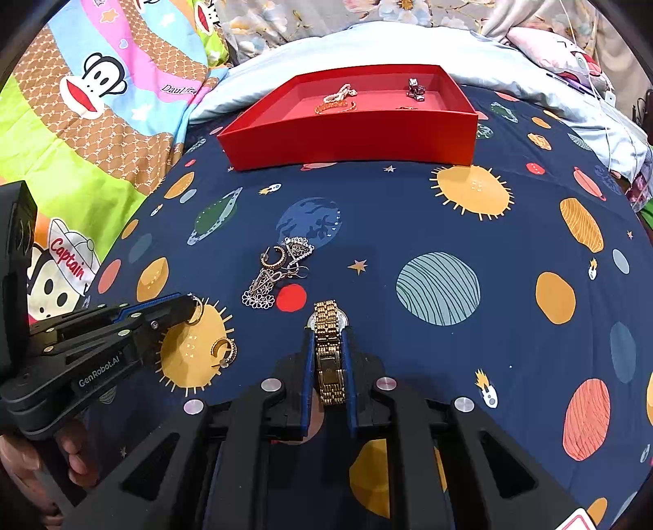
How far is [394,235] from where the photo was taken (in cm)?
15.9

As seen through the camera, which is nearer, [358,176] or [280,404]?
[280,404]

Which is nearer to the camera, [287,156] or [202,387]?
[202,387]

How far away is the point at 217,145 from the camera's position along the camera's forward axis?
333 mm

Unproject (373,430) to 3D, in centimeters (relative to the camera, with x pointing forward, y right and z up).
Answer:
(6.6, 1.4, -4.8)

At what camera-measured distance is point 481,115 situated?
0.762 feet

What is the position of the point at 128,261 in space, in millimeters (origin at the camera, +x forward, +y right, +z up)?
(223, -228, 16)

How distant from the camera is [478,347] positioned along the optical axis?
4.29 inches

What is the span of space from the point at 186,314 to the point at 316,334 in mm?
99

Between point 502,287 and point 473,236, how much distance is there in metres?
0.039

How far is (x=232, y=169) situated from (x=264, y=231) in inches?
5.24

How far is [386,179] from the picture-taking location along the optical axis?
188 millimetres

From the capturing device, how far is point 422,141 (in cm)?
17.3

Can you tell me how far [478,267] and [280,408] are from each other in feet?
0.426

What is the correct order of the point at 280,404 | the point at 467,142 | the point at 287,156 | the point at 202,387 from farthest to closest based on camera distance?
the point at 287,156 > the point at 467,142 > the point at 202,387 > the point at 280,404

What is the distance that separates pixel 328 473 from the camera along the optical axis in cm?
9.2

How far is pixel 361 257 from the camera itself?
15.5 centimetres

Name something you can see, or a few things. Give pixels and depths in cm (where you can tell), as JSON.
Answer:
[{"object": "tray", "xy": [351, 139], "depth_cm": 19.0}, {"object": "bright cartoon-print blanket", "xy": [82, 102]}, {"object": "gold watch", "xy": [329, 351], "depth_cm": 11.4}, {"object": "white pillow", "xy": [367, 45]}]
